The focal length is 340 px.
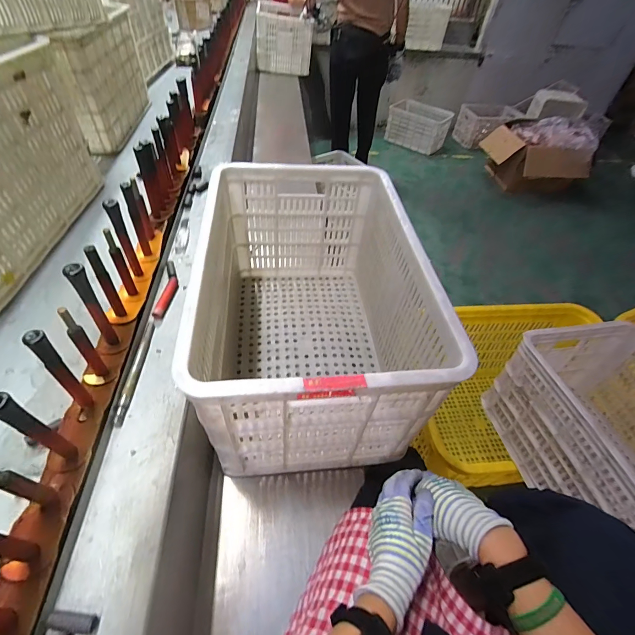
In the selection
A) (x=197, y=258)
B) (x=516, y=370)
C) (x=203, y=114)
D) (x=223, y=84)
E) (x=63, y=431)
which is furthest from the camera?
(x=223, y=84)

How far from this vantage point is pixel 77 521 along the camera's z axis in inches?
14.88

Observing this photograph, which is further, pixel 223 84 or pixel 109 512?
pixel 223 84

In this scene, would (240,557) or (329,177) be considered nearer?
(240,557)

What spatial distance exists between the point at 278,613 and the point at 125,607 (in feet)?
0.799

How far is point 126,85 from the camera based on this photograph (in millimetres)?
1100

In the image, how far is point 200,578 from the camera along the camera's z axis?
1.619ft

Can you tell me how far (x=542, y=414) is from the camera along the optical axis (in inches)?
32.37

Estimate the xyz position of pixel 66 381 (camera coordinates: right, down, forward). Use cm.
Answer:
(-29.9, 7.6, 40.2)

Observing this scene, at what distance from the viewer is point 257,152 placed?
1.508 meters

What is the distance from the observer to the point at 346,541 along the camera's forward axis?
475mm

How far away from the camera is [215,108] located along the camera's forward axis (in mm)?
1281

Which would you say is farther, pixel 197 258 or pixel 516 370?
pixel 516 370

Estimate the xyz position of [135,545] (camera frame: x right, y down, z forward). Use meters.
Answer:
(-0.200, 0.250, 0.370)

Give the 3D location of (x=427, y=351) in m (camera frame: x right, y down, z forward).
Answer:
(0.168, 0.052, 0.514)

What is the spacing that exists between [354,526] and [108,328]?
0.464 m

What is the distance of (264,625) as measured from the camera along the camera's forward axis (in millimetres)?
476

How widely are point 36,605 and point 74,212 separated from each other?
726mm

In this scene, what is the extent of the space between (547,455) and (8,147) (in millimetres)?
1297

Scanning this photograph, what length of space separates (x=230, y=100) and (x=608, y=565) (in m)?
1.686

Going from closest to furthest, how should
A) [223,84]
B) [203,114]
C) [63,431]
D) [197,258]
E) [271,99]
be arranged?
1. [63,431]
2. [197,258]
3. [203,114]
4. [223,84]
5. [271,99]

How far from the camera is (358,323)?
0.841 m

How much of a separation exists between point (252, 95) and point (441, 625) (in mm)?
2473
